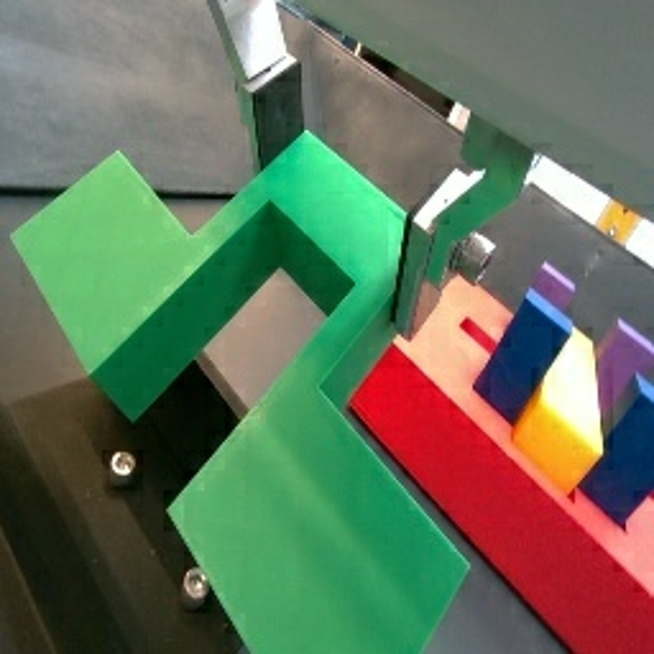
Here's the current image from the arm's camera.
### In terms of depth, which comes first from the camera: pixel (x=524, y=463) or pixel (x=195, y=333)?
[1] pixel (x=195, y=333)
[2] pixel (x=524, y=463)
[1] pixel (x=195, y=333)

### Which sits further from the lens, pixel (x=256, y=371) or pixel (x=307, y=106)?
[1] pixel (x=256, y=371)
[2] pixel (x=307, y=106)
[2] pixel (x=307, y=106)

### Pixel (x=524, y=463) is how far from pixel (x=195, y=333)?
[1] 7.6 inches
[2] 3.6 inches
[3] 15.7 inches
[1] 7.6 inches

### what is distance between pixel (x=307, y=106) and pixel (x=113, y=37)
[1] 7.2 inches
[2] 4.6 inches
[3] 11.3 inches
[3] 11.3 inches

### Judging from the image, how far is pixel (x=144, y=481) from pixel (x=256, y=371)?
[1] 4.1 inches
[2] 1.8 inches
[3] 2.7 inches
[1] 4.1 inches

